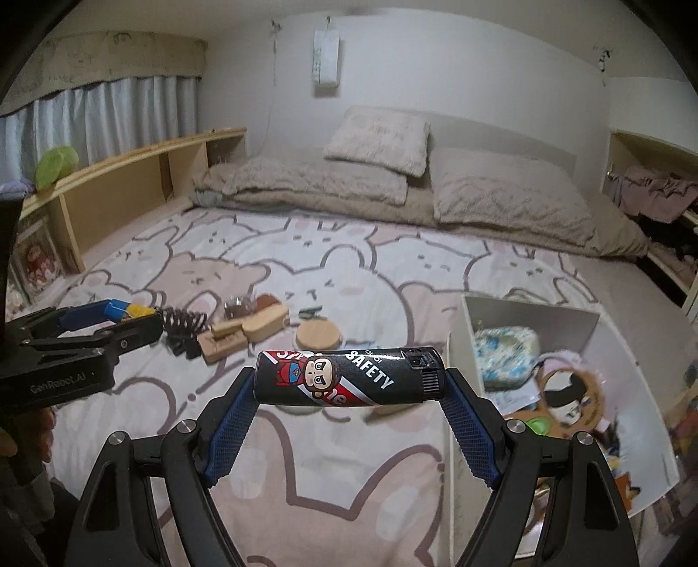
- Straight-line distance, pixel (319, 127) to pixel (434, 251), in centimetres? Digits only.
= 88.3
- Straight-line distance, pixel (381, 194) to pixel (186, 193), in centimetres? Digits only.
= 89.0
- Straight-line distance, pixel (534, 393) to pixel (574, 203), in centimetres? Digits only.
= 94.2
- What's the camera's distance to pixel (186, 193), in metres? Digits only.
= 1.009
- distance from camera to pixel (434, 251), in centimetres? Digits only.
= 67.7
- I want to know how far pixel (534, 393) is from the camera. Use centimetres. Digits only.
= 21.9
